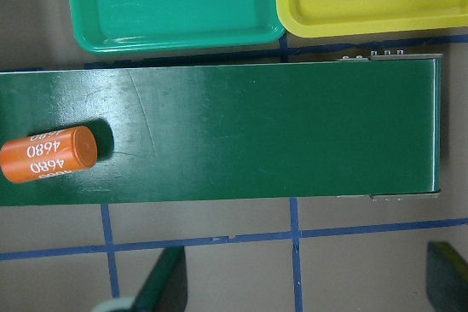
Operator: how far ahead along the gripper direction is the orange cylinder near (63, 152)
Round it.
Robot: The forward distance from the fingertips along the gripper's pointing direction to the orange cylinder near (63, 152) is 25 cm.
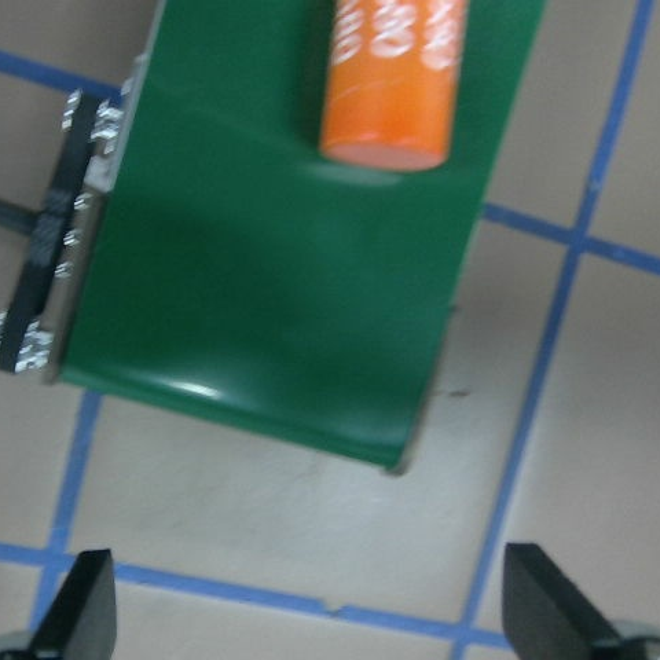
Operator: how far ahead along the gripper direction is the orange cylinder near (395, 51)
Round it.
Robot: The forward distance from the fingertips along the gripper's pointing direction to the orange cylinder near (395, 51) is 9 cm.
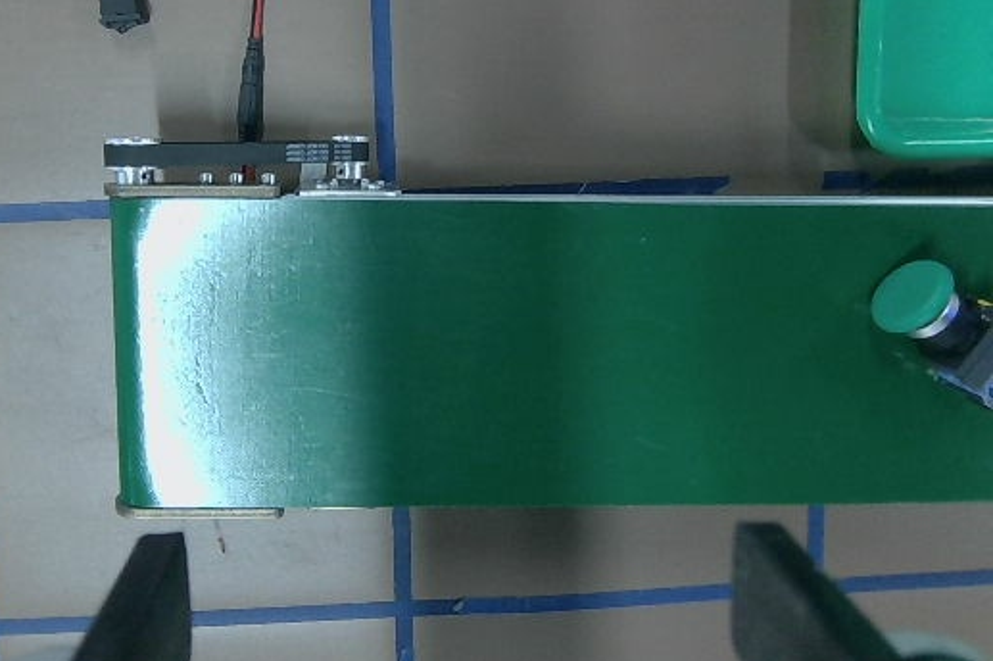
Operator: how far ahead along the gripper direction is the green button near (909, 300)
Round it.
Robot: The forward distance from the fingertips along the gripper's pointing direction to the green button near (909, 300) is 26 cm.
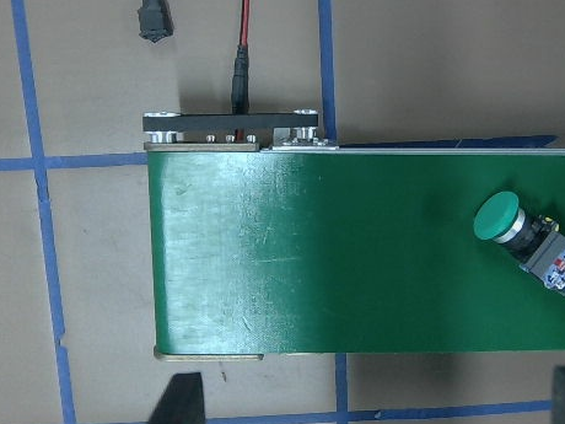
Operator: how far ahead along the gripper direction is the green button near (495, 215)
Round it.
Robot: The forward distance from the fingertips along the gripper's pointing direction to the green button near (495, 215) is 24 cm.
